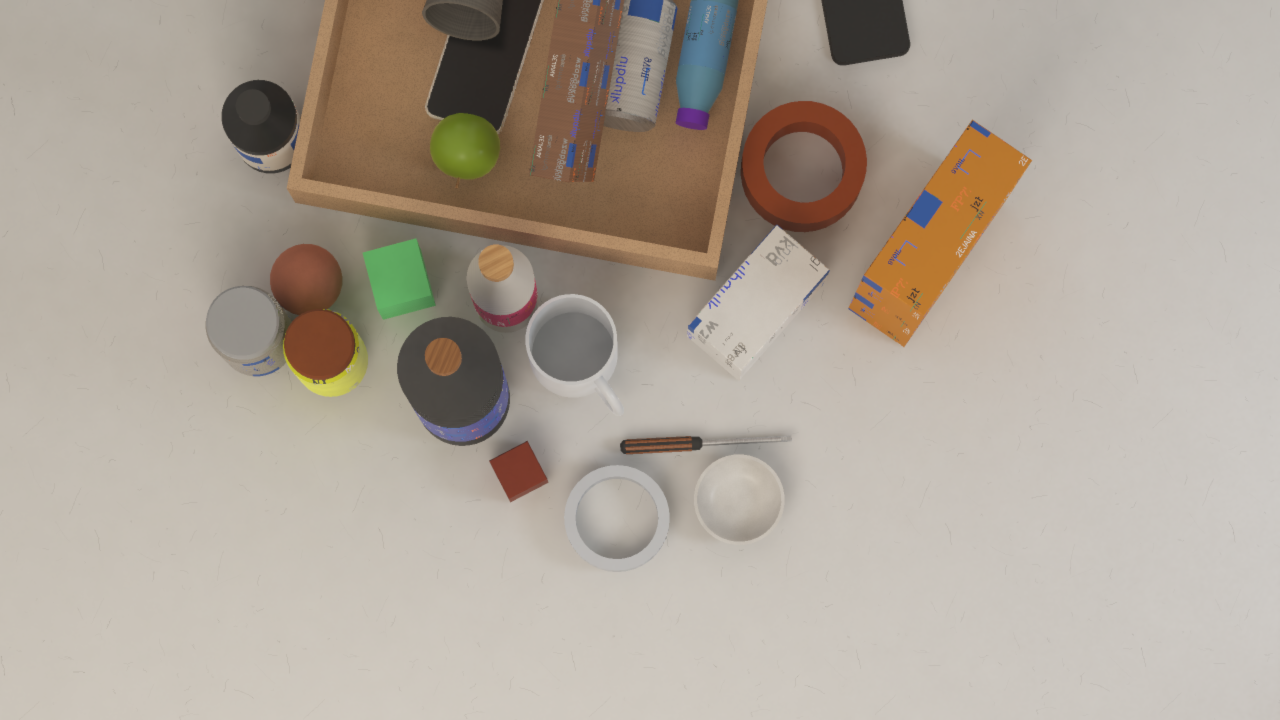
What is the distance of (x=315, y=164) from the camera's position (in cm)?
296.7

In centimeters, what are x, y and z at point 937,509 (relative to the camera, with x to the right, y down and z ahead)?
(27.5, 13.8, 292.9)

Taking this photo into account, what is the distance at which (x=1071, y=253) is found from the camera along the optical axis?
2.960m

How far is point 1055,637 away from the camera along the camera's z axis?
9.562 ft

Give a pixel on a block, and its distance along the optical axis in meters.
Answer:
(399,279), 2.889 meters

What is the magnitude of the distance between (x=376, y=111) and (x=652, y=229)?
0.282 meters

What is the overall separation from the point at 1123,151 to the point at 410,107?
0.671m

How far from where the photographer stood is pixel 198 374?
2.944 metres

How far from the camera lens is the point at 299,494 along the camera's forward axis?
2.930m

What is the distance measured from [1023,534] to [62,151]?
966 mm

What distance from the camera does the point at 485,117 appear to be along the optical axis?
2964mm

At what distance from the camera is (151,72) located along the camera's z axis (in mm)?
2981

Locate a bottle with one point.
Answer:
(262, 125)

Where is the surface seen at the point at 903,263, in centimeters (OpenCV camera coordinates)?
(22.9, -8.4, 274.9)

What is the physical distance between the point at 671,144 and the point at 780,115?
0.111 metres

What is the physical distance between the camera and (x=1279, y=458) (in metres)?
2.936
